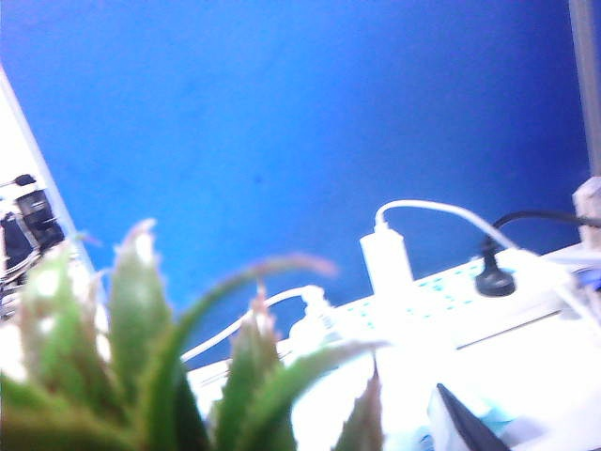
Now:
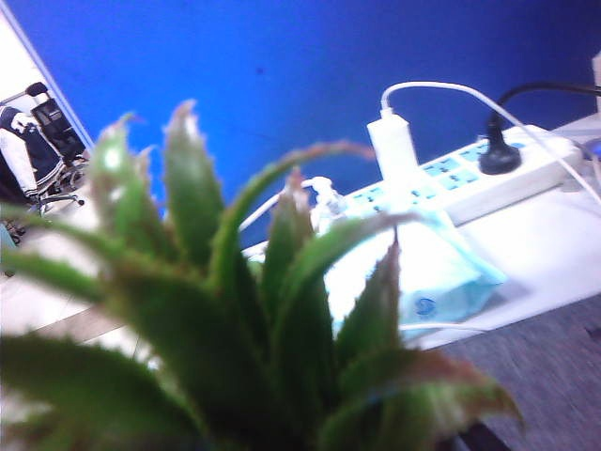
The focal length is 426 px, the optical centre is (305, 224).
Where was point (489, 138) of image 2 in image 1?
[483, 260]
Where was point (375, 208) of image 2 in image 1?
[368, 323]
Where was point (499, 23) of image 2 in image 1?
[486, 155]
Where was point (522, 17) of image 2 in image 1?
[508, 151]
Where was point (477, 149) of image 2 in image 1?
[471, 270]
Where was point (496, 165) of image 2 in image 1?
[491, 288]
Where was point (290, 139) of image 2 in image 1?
[283, 246]
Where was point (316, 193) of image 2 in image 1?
[305, 304]
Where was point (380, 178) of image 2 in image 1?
[372, 293]
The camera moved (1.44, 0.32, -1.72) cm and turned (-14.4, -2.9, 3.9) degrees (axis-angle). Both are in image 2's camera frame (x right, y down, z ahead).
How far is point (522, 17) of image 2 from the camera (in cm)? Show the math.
Same point in image 1: (508, 151)
Lens distortion: small
Without the rotation = (508, 151) rotated by (14.4, 2.9, -3.9) degrees = (544, 13)
Shift in x = 544 − 522 = 22 px
Pixels from centre = 544 − 305 = 239 px
Depth = (focal length × move right − pixels from centre × move ahead) ÷ shift = (426 × 1.44 − 239 × (-1.72)) ÷ 22 = (613.44 − (-411.08)) ÷ 22 = 1024.52 ÷ 22 = 46.6 cm
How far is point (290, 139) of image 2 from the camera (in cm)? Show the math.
Same point in image 1: (283, 246)
Lens distortion: small
Without the rotation = (283, 246) rotated by (14.4, 2.9, -3.9) degrees = (302, 139)
Shift in x = 302 − 290 = 12 px
Pixels from centre = 302 − 305 = -3 px
Depth = (focal length × move right − pixels from centre × move ahead) ÷ shift = (426 × 1.44 − (-3) × (-1.72)) ÷ 12 = (613.44 − 5.16) ÷ 12 = 608.28 ÷ 12 = 50.7 cm
